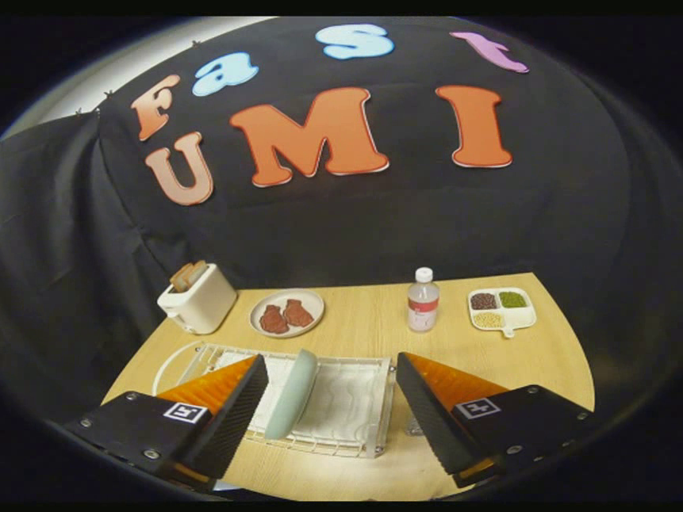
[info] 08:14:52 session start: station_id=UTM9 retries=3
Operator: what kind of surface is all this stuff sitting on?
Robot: it's all on a light wood-look table in front of a black cloth backdrop.
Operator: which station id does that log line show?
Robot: UTM9
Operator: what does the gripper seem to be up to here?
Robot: picking up or placing a pale green object
Operator: What is the distance between the camera and the spot at [496, 329]?
Robot: 46.8 cm.
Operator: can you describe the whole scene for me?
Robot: a two-fingered gripper with black and orange jaws is reaching over a light wooden table, with a pale green object on a wire rack between the jaws. further back there's a white toaster with bread in it, a plate with two brown pieces of food, a bottle with a white cap and a white divided tray. behind it all is a black cloth with big colourful letters on it.
Operator: what depth is the dish rack at [355, 418] at
Robot: The depth is 36.0 cm.
